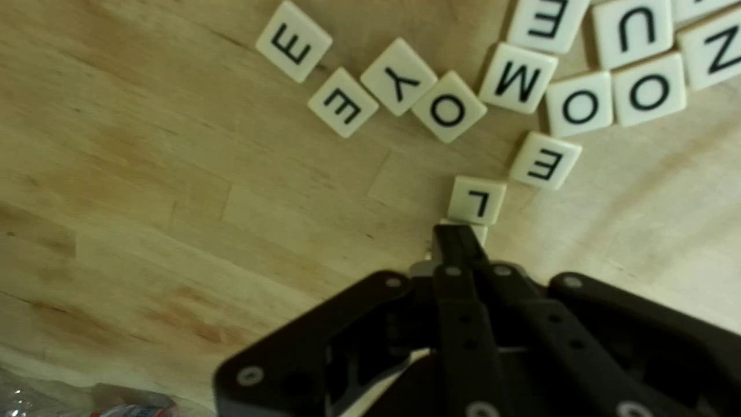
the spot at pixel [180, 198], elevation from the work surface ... 0.0 cm.
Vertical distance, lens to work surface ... 14.1 cm.
